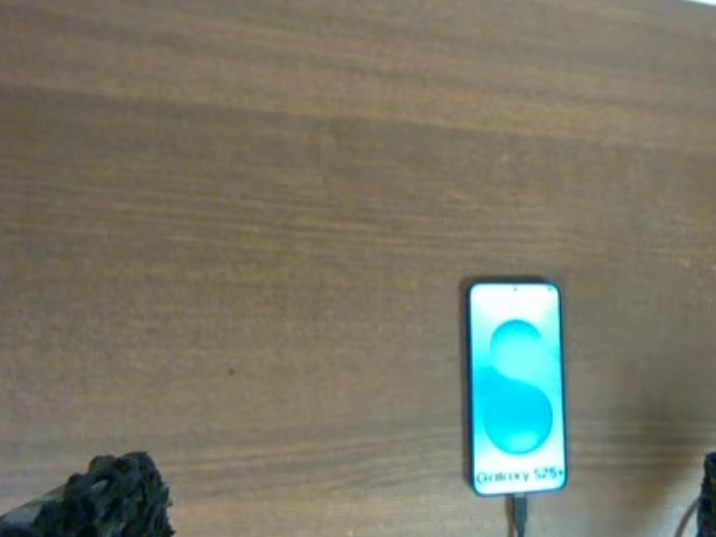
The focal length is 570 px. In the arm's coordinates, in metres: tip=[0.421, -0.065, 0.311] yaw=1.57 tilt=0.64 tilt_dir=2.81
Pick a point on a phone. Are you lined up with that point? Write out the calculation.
Phone: pixel (517, 355)
Spot straight below the gripper: (334, 400)
Error right in the image ~ 0.135 m
Error up in the image ~ 0.034 m
Image right, in the arm's axes = (cos(yaw), sin(yaw)) = (cos(1.57), sin(1.57)) = (0.001, 1.000)
Image up, in the arm's axes = (-sin(yaw), cos(yaw)) = (-1.000, 0.001)
Move = error right * image right + error up * image up = 0.135 * (0.001, 1.000) + 0.034 * (-1.000, 0.001) = (-0.034, 0.135) m
Goal = tip + move = (0.421, -0.065) + (-0.034, 0.135) = (0.387, 0.070) m
Distance to move = sqrt((-0.034)**2 + 0.135**2) = 0.139 m
Lined up (within 0.02 m)? 0.139 >= 0.02, so no
